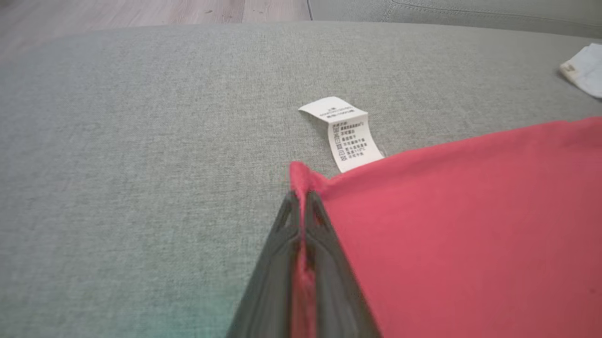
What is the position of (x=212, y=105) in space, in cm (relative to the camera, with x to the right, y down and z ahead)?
(-5.4, -4.5, 14.1)

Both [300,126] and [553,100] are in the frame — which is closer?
[300,126]

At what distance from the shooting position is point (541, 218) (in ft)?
0.343

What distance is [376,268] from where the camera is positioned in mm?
92

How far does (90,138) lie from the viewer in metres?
0.127

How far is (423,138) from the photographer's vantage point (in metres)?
0.130

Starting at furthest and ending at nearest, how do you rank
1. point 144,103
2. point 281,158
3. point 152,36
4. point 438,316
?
point 152,36
point 144,103
point 281,158
point 438,316

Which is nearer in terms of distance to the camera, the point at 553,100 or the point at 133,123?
the point at 133,123

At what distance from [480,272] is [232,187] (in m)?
0.114

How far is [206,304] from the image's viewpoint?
0.086 m

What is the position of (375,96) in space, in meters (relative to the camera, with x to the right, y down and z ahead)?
(0.048, -0.053, 0.148)

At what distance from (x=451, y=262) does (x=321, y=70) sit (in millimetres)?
140

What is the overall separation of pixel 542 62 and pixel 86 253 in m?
0.342

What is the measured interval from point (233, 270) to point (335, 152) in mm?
75

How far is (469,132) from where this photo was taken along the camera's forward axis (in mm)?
134

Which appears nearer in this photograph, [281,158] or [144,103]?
[281,158]

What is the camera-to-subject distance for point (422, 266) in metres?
0.093

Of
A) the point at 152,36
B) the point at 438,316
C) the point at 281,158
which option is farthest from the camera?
the point at 152,36

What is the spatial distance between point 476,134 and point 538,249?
0.222ft

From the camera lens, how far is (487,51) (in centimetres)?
19.3

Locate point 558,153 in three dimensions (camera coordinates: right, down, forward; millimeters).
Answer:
(151, -15, 127)

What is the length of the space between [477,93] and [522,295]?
0.130 m

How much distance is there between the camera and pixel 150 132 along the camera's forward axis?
12.9 cm
